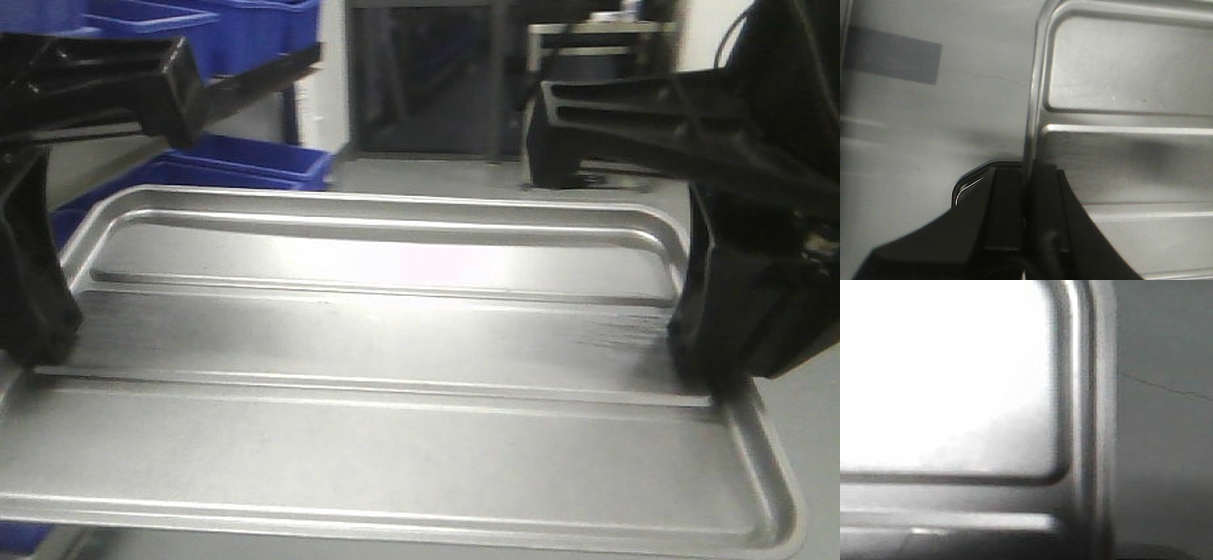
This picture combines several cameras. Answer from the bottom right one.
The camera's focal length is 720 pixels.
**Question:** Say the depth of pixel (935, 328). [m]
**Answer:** Looks like 0.113 meters.

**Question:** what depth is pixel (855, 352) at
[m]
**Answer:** Close to 0.116 meters.

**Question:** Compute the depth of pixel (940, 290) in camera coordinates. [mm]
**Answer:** About 111 millimeters from the camera.

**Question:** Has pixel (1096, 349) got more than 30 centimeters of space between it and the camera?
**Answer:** no

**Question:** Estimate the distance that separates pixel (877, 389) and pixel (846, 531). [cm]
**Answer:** 2.6 centimeters

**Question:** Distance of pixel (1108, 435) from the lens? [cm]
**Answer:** I'd say 11.1 centimeters.

